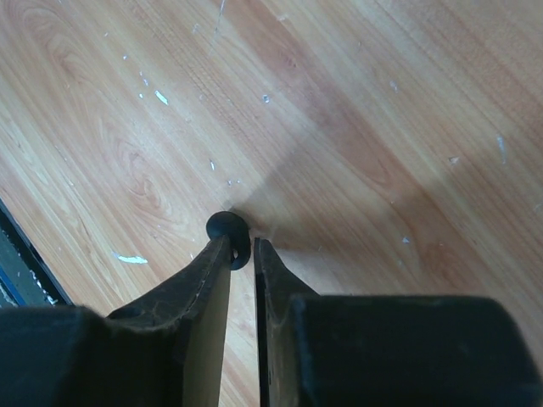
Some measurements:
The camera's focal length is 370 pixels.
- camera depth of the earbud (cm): 15
